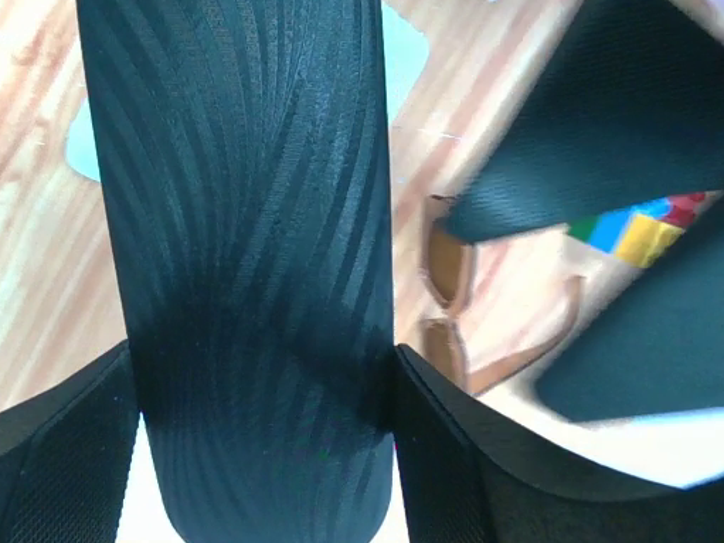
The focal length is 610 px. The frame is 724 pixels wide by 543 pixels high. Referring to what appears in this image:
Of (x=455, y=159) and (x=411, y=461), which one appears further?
(x=455, y=159)

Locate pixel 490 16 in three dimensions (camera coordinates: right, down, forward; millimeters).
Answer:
(67, -135, 332)

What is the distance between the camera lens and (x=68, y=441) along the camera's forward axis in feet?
0.305

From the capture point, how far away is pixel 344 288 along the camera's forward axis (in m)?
0.125

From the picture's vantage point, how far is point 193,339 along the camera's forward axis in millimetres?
125

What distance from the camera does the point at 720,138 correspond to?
0.164 metres

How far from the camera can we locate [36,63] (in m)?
0.219

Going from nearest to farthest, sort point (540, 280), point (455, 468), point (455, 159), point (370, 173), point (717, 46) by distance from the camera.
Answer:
point (455, 468) < point (370, 173) < point (717, 46) < point (455, 159) < point (540, 280)

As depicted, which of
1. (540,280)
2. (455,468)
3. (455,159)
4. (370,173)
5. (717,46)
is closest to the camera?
(455,468)

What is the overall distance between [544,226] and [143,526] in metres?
0.302

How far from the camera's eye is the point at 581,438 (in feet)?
2.009

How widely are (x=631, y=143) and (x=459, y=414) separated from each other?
98mm

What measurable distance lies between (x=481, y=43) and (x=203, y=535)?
0.287 m

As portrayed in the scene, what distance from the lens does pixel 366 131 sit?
0.387 ft

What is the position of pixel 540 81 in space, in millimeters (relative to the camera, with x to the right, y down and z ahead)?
(44, -47, 157)

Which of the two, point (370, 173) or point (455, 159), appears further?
point (455, 159)

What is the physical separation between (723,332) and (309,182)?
0.071 m

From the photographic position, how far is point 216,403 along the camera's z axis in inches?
5.09

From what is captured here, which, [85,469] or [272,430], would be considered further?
[272,430]

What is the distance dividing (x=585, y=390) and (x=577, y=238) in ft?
1.256

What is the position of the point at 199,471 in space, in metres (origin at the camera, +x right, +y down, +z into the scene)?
(-0.037, 0.045, 0.135)

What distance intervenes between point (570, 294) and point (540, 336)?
0.129 ft

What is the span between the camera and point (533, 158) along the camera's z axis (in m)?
0.163
